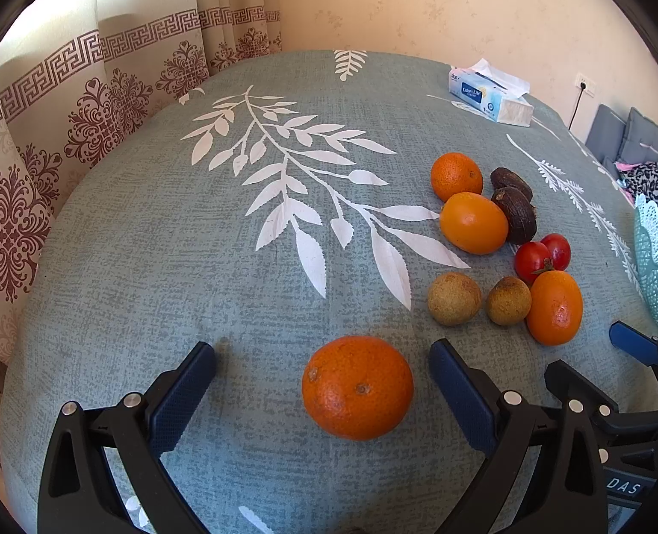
Q: What depth would a depth sensor at the camera report for the surface at x=171, y=109? No need to be exact. Tell me briefly.
A: 27 cm, roughly.
Q: What depth would a depth sensor at the camera report for the surface at x=232, y=112? No need to be exact. Tell me briefly.
A: Depth: 25 cm.
Q: I'd like the distance from the camera to the surface at x=400, y=147. No need to be exact. Tell me briefly.
A: 21 cm.
Q: What's the camera's distance to the surface at x=230, y=472? No need to be exact. Tell me briefly.
A: 8 cm from the camera.
Q: Camera distance of the surface at x=366, y=102? No need to be exact. Answer in a sentence.
A: That's 27 cm.
